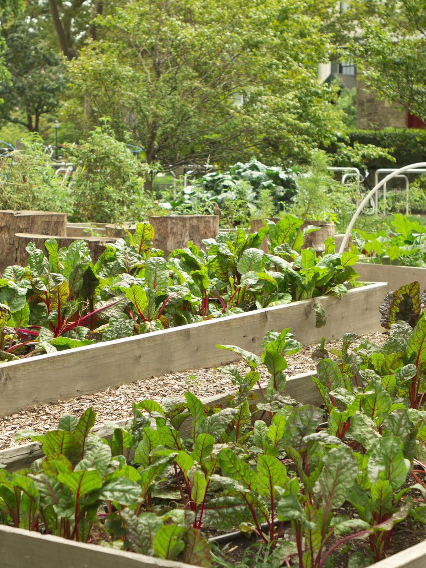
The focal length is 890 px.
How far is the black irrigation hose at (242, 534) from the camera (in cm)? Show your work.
Edge pixels: (210, 542), (286, 521)
Physical size ~ 21.5 cm
Size in the image = sqrt((286 - 210)**2 + (542 - 521)**2) = 79 px
Distance from the camera = focal length * physical size / size in the image = 890 * 21.5 / 79 = 242.2 cm
